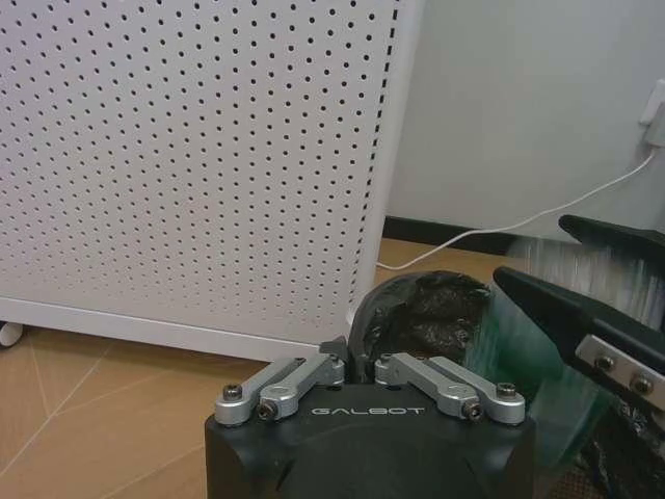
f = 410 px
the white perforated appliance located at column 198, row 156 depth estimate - 411 millimetres
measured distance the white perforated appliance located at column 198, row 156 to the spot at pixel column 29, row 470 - 387 millimetres
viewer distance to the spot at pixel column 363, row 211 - 433 millimetres
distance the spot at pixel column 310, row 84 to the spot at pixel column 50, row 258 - 381 millimetres
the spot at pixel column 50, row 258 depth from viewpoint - 490 millimetres
